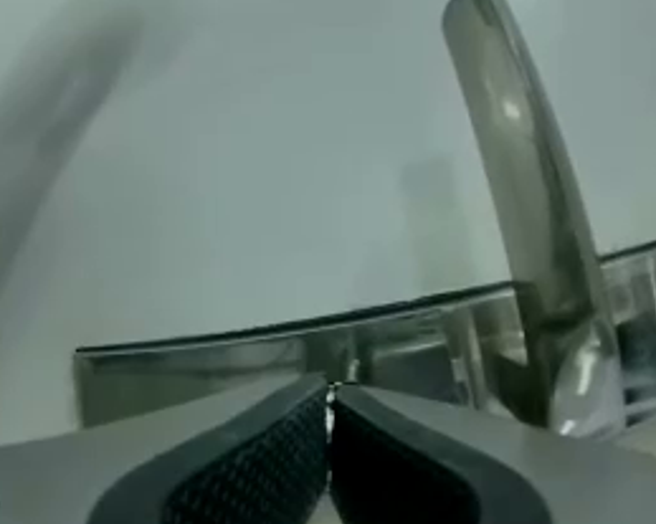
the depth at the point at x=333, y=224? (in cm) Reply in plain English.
The point at x=333, y=224 lies at roughly 16 centimeters from the camera.
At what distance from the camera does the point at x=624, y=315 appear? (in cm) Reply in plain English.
From the viewpoint of this photo, the point at x=624, y=315 is 13 centimeters away.
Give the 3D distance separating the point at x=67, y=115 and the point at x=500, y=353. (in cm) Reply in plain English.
In the real scene, the point at x=67, y=115 and the point at x=500, y=353 are separated by 27 centimeters, point to point.
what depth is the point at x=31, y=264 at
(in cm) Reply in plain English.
In camera coordinates, the point at x=31, y=264 has a depth of 19 centimeters.
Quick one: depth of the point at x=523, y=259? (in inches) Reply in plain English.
The distance from the camera to the point at x=523, y=259 is 4 inches.
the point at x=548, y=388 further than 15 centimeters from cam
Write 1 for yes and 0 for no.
0
